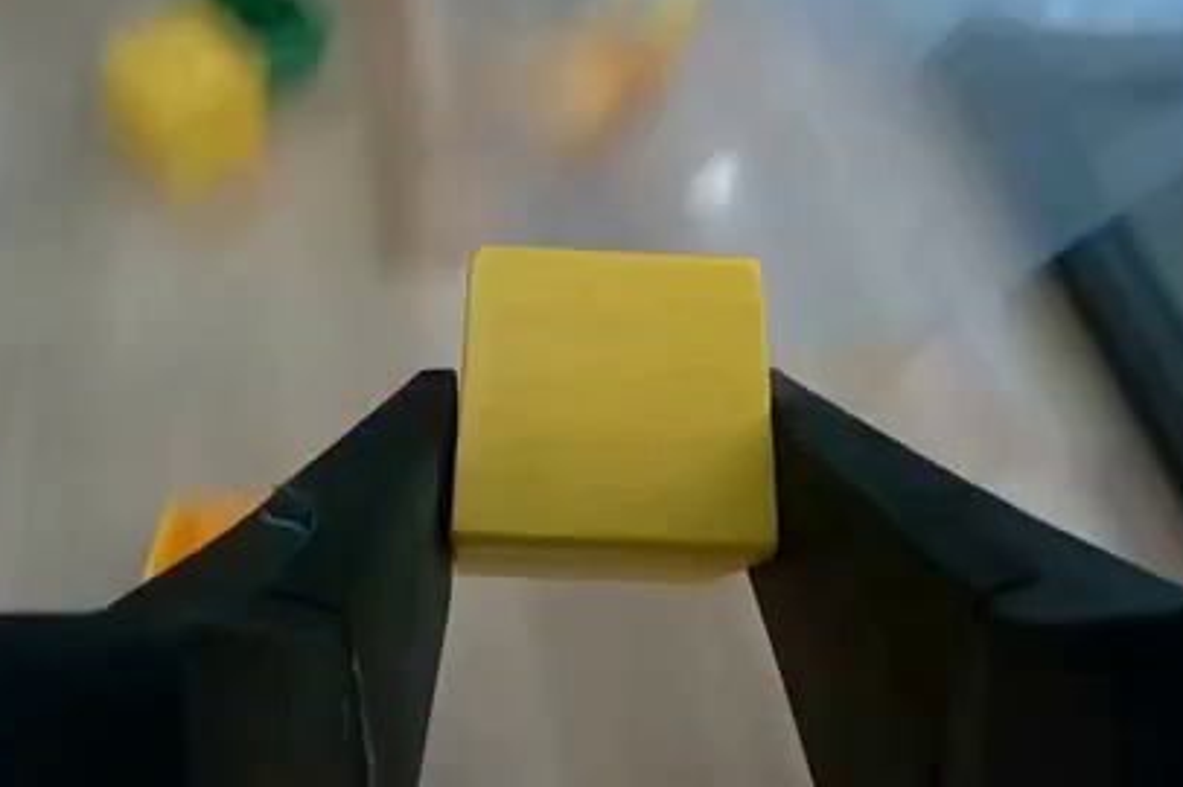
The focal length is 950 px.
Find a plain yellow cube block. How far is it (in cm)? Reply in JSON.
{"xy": [616, 432], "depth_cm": 9.1}
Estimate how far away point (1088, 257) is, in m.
0.276
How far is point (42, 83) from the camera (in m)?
0.238
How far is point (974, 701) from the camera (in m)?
0.060
